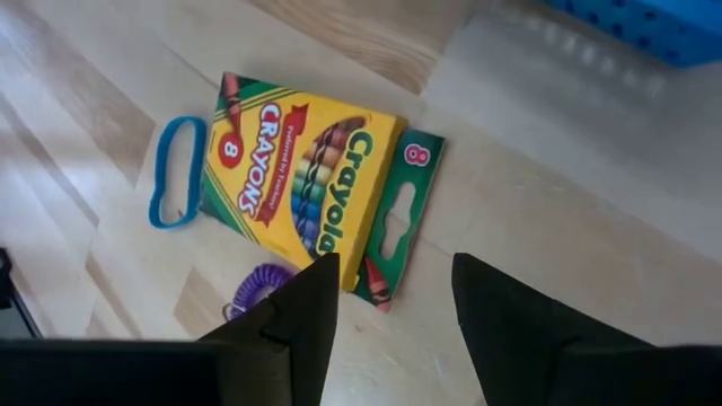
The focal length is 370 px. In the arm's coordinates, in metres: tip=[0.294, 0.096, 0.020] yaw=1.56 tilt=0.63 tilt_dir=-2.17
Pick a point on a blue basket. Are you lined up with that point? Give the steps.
Blue basket: at (670, 27)
Where the gripper would land if it went straight down: (435, 251)
Error right in the picture ≈ 0.064 m
Error up in the picture ≈ 0.060 m
Picture right, in the arm's axes = (cos(yaw), sin(yaw)) = (cos(1.56), sin(1.56)) = (0.011, 1.000)
Picture up, in the arm's axes = (-sin(yaw), cos(yaw)) = (-1.000, 0.011)
Move = error right × picture right + error up × picture up = 0.064 × (0.011, 1.000) + 0.060 × (-1.000, 0.011) = (-0.059, 0.065) m
Target = tip + move = (0.294, 0.096) + (-0.059, 0.065) = (0.235, 0.161) m
Distance to move = √((-0.059)² + 0.065²) = 0.088 m
Lined up (within 0.02 m)? 0.088 ≥ 0.02, so no
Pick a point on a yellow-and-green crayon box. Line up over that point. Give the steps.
Yellow-and-green crayon box: at (301, 146)
Where the gripper would land if it went straight down: (435, 251)
Error right in the picture ≈ -0.053 m
Error up in the picture ≈ 0.041 m
Picture right, in the arm's axes = (cos(yaw), sin(yaw)) = (cos(1.56), sin(1.56)) = (0.011, 1.000)
Picture up, in the arm's axes = (-sin(yaw), cos(yaw)) = (-1.000, 0.011)
Move = error right × picture right + error up × picture up = -0.053 × (0.011, 1.000) + 0.041 × (-1.000, 0.011) = (-0.042, -0.053) m
Target = tip + move = (0.294, 0.096) + (-0.042, -0.053) = (0.252, 0.043) m
Distance to move = √((-0.042)² + (-0.053)²) = 0.068 m
Lined up already (within 0.02 m)? 0.068 ≥ 0.02, so no
